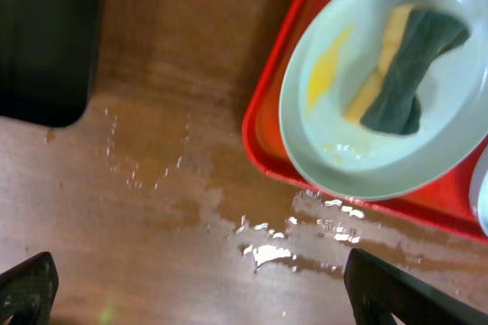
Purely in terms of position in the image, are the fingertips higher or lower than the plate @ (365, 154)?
Lower
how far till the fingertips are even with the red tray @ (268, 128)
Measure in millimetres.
About 174 mm
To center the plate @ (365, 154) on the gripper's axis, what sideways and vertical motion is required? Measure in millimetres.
151 mm to the right / 40 mm down
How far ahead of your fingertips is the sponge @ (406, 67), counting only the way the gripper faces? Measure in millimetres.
About 140 mm
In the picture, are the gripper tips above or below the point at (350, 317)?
Above
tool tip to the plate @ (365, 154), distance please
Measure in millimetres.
About 235 mm
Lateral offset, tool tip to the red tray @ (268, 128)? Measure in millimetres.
58 mm to the right
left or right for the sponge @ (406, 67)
Right
